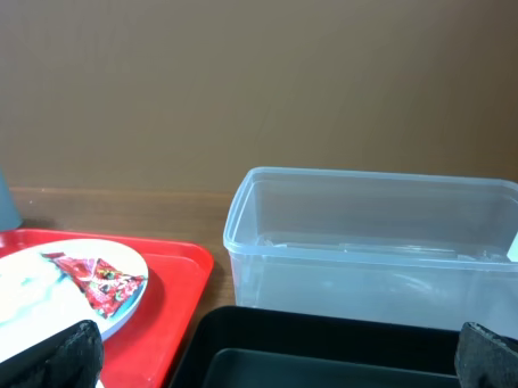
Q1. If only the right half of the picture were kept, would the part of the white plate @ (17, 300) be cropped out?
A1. Yes

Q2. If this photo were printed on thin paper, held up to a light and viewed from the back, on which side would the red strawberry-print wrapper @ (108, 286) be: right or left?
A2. Right

